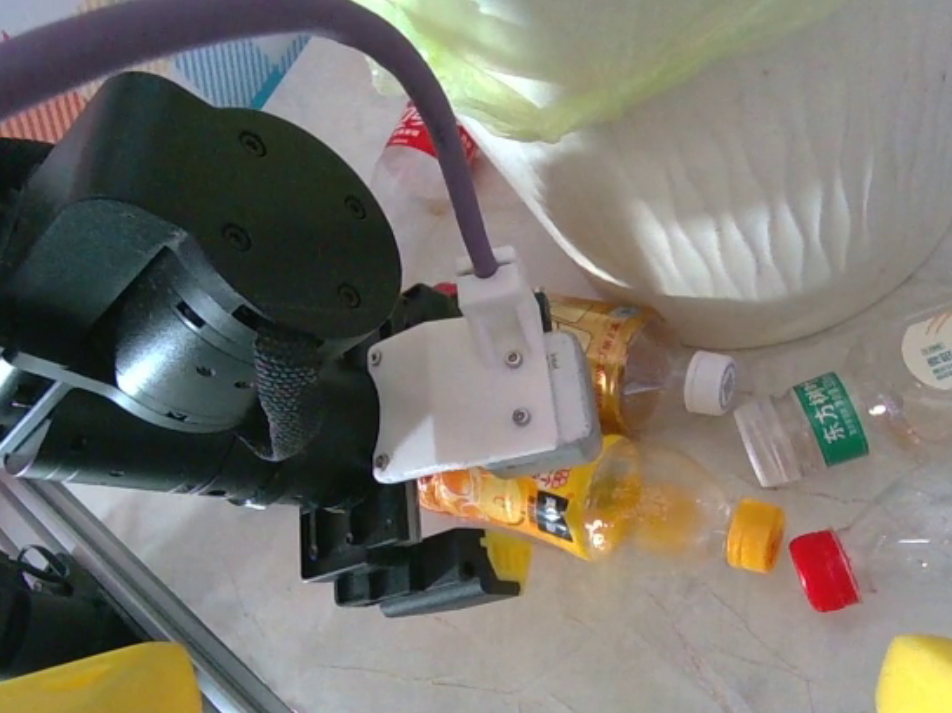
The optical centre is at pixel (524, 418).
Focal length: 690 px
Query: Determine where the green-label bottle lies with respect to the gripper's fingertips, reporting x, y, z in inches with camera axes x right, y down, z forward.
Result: (5.1, -1.3, 7.7)
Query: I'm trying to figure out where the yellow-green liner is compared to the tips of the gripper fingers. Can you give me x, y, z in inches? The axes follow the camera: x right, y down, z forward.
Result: (0.3, -5.5, 4.1)
